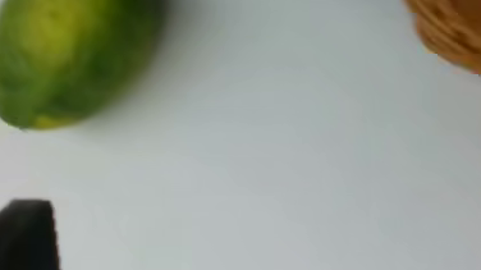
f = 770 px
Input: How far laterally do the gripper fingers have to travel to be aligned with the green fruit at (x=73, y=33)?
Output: left: 3.3in
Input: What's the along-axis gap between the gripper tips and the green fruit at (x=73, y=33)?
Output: approximately 7.3in
